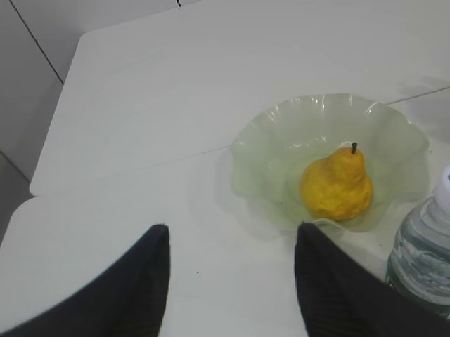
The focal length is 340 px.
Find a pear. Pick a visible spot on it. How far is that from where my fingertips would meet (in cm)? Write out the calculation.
Where the fingertips would meet: at (232, 248), depth ~ 12.0 cm
Pear: at (336, 184), depth ~ 34.7 cm
Ahead = object depth - fingertip depth = 34.7 - 12.0 = 22.7 cm
Right of the fingertips ~ 10.9 cm
Down from the fingertips ~ -0.5 cm
Straight-line distance = sqrt(ahead**2 + right**2 + down**2) = sqrt(22.7**2 + 10.9**2 + (-0.5)**2) = 25.2 cm
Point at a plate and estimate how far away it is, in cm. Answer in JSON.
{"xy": [260, 141], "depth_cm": 45.6}
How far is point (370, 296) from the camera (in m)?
0.08
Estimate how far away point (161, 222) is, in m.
0.44
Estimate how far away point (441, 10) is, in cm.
65.9
